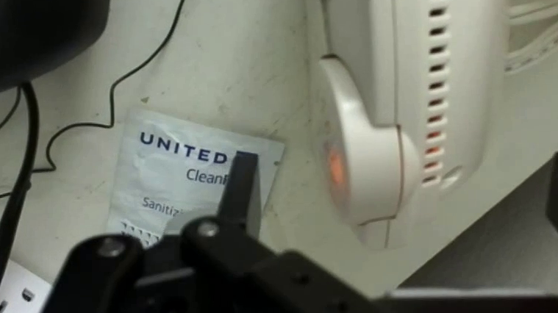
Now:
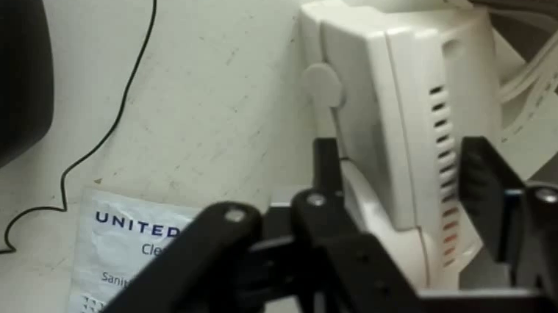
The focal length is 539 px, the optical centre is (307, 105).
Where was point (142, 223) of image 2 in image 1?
[188, 147]
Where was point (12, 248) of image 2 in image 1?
[53, 166]
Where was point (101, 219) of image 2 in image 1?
[145, 140]
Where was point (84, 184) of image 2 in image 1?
[131, 103]
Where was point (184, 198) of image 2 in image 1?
[232, 123]
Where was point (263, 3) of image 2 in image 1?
out of view
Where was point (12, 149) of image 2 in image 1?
[68, 46]
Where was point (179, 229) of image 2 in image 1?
[226, 155]
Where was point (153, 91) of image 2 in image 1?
[209, 4]
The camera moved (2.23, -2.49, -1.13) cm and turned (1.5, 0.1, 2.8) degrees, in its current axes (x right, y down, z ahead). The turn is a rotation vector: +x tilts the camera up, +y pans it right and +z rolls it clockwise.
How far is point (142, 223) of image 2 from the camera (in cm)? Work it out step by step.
In image 1: (188, 147)
Lens distortion: small
Without the rotation = (188, 147) rotated by (-1.5, -0.1, -2.8) degrees = (189, 167)
Shift in y = 167 - 223 = -56 px
Pixels from centre = 167 - 105 = 62 px
Depth = (focal length * move down - pixels from centre * move ahead) / shift = (539 * (-2.49) - 62 * (-1.13)) / (-56) = (-1342.11 - (-70.06)) / (-56) = -1272.05 / (-56) = 22.7 cm
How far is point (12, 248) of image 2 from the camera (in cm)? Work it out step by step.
In image 1: (53, 166)
Lens distortion: small
Without the rotation = (53, 166) rotated by (-1.5, -0.1, -2.8) degrees = (55, 193)
Shift in y = 193 - 248 = -55 px
Pixels from centre = 193 - 105 = 88 px
Depth = (focal length * move down - pixels from centre * move ahead) / shift = (539 * (-2.49) - 88 * (-1.13)) / (-55) = (-1342.11 - (-99.44)) / (-55) = -1242.67 / (-55) = 22.6 cm
